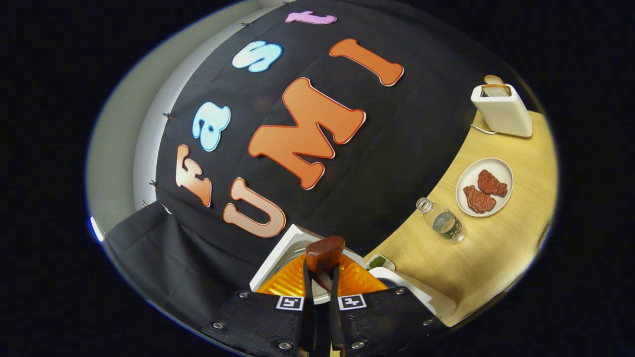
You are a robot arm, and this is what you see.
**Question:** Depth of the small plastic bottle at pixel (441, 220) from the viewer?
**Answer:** 10.4 inches

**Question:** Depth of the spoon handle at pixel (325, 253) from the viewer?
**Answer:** 3.9 inches

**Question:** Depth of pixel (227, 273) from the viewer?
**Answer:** 25.1 inches

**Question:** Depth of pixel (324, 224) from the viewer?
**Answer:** 26.0 inches

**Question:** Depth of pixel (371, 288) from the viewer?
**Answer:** 2.8 inches

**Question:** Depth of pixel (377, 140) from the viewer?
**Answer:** 20.9 inches

